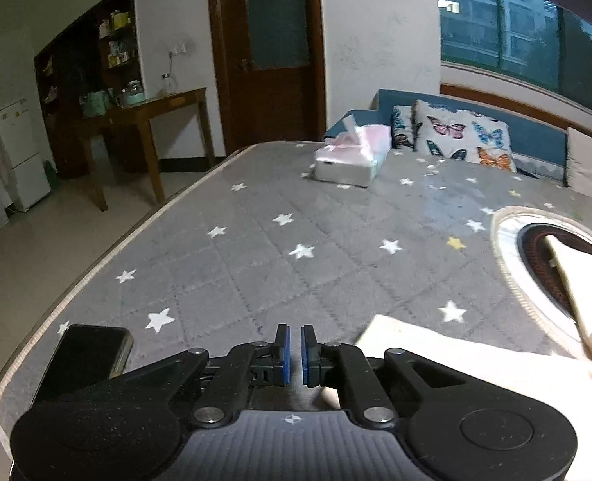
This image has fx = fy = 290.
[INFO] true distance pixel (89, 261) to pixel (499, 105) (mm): 3019
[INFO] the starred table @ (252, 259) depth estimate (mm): 276
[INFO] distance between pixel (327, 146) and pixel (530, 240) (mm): 311
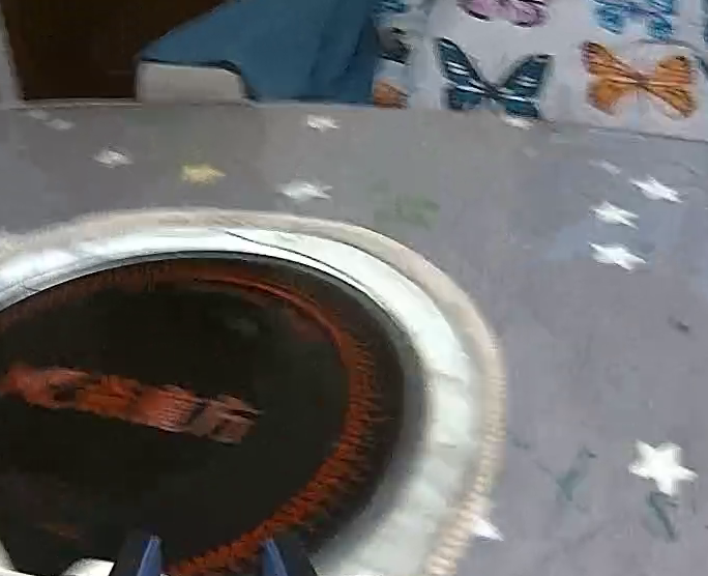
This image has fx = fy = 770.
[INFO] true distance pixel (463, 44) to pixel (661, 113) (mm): 394
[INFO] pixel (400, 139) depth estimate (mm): 507
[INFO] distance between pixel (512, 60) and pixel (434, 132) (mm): 961
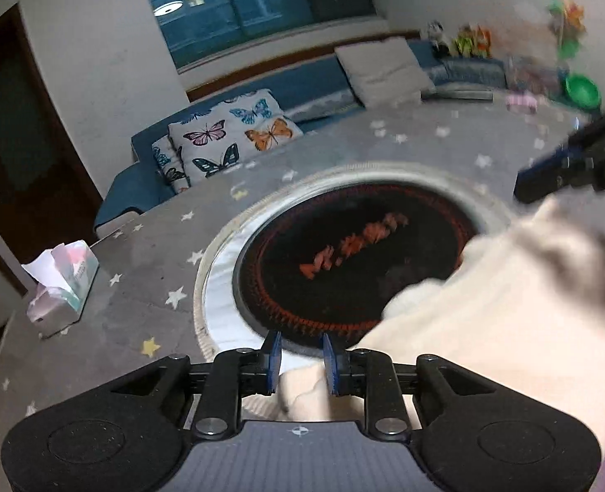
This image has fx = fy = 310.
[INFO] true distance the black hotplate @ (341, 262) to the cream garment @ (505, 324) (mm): 150
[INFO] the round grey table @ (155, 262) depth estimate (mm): 352
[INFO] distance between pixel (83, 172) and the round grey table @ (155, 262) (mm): 1760
